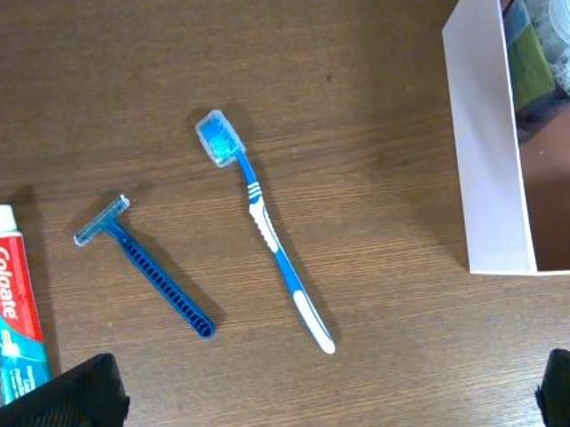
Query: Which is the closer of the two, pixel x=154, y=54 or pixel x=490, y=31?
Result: pixel x=490, y=31
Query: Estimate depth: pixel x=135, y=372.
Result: about 31.0 cm
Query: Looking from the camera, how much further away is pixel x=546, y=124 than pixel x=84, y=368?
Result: about 22.4 cm
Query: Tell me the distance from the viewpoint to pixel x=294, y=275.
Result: about 30.4 cm
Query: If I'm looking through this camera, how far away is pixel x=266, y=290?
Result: about 31.2 cm
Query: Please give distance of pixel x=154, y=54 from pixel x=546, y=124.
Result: about 30.4 cm
